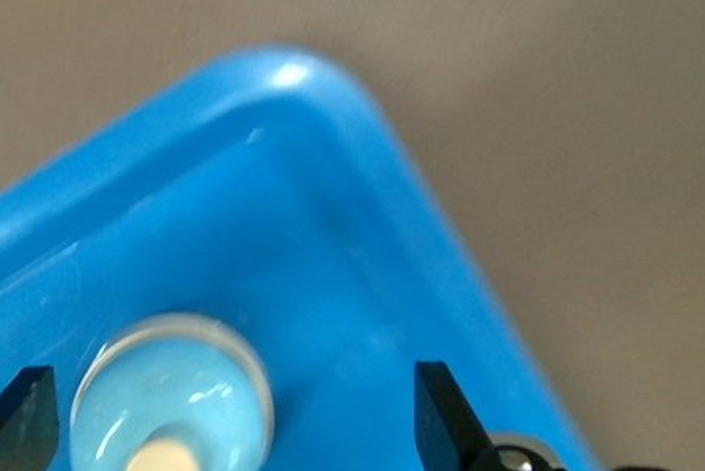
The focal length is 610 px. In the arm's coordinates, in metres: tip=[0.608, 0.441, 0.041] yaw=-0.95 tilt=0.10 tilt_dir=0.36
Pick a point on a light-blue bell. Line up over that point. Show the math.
Light-blue bell: at (169, 410)
Where the gripper would land: (237, 356)
Offset right in the picture ≈ -0.018 m
Offset up in the picture ≈ -0.009 m
Picture right, in the arm's axes = (cos(yaw), sin(yaw)) = (cos(-0.95), sin(-0.95)) = (0.582, -0.813)
Picture up, in the arm's axes = (-sin(yaw), cos(yaw)) = (0.813, 0.582)
Move = offset right · picture right + offset up · picture up = -0.018 · (0.582, -0.813) + (-0.009) · (0.813, 0.582) = (-0.018, 0.009) m
Goal = tip + move = (0.608, 0.441) + (-0.018, 0.009) = (0.590, 0.450) m
Distance to move = √((-0.018)² + 0.009²) = 0.02012 m
Lined up before the move (within 0.02 m)? 0.02012 ≥ 0.02, so no
